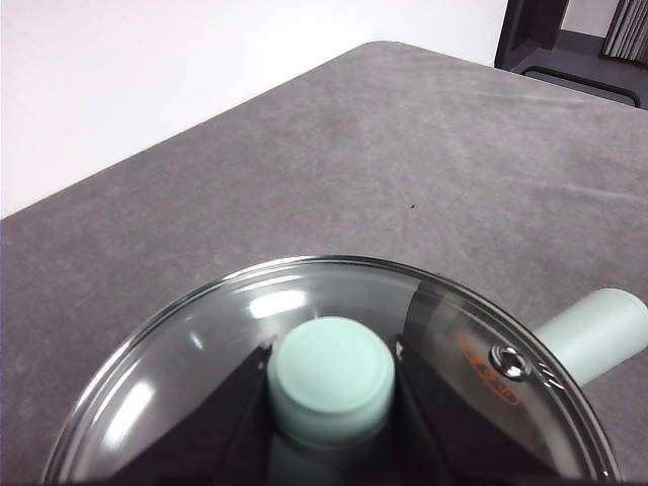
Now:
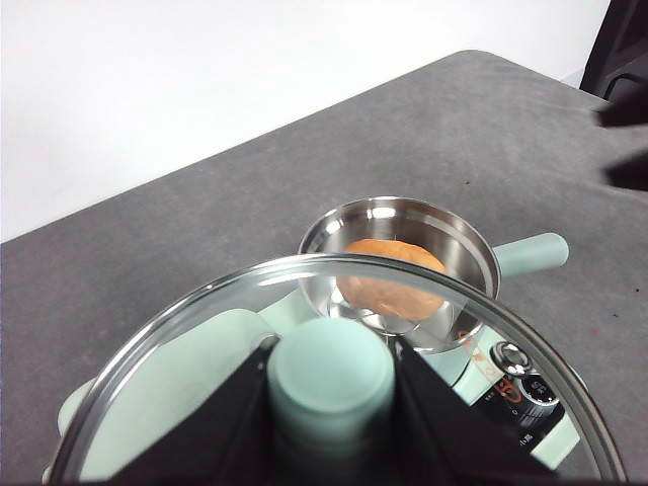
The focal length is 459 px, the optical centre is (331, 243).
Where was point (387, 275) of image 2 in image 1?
moved
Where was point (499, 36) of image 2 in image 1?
[407, 26]
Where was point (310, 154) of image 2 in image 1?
[176, 192]
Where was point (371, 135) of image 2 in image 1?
[266, 154]
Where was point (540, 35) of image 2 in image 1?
[449, 25]
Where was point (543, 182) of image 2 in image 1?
[511, 193]
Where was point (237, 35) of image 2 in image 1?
[16, 16]
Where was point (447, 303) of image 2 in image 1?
moved
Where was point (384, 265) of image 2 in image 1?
moved
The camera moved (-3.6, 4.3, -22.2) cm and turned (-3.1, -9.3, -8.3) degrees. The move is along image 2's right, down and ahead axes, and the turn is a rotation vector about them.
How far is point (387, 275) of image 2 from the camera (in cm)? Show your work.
In image 1: it moved, so can't triangulate
Estimated depth ≈ 17.7 cm
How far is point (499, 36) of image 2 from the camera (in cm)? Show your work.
In image 1: (407, 26)
Lens distortion: small
With the camera's turn undone = (407, 26) rotated by (3.1, 9.3, 8.3) degrees = (525, 3)
Disparity in y = 3 - 36 = -33 px
Pixels from centre = 3 - 243 = -240 px
Depth = (focal length · move down - pixels from centre · move ahead) / disparity = (459 · 4.3 - (-240) · (-22.2)) / (-33) = (1973.7 - 5328) / (-33) = -3354.3 / (-33) = 101.6 cm
